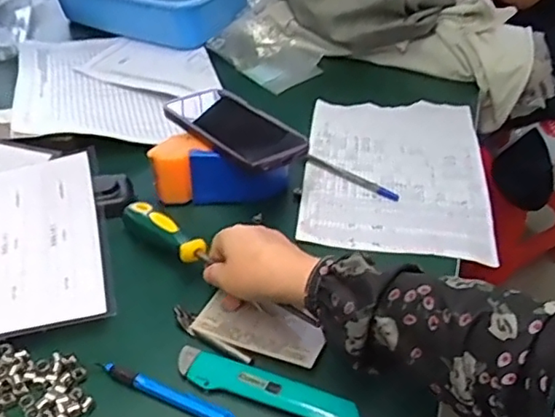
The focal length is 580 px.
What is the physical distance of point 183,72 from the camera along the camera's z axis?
0.844 meters

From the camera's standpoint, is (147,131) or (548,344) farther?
(147,131)

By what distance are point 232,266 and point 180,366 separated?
9.3 centimetres

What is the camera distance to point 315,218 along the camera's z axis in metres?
0.611

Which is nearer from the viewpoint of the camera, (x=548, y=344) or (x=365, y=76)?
(x=548, y=344)

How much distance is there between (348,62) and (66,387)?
2.103 ft

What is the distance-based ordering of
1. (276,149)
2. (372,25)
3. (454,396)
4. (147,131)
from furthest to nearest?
(372,25) → (147,131) → (276,149) → (454,396)

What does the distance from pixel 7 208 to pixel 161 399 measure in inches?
10.38

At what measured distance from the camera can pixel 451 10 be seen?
2.888 ft

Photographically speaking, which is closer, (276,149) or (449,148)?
(276,149)

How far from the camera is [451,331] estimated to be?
0.352 metres

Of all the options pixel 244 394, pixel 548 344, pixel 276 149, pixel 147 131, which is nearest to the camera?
pixel 548 344

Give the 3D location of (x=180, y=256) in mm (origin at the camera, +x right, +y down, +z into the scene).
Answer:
(-86, 44, 530)

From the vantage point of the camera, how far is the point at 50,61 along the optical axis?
874 millimetres

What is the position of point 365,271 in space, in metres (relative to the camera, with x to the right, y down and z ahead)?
(0.060, 0.043, 0.388)

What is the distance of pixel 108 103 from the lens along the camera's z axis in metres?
0.756

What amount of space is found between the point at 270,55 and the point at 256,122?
10.94 inches

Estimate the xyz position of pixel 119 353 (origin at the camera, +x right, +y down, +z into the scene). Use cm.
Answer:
(-12.8, 11.9, 47.8)

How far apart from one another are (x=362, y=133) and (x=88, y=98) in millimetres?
346

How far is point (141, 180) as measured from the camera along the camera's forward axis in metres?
0.673

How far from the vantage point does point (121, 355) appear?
0.477 metres

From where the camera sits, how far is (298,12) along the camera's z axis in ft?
2.936

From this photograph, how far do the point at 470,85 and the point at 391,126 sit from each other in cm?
18.9
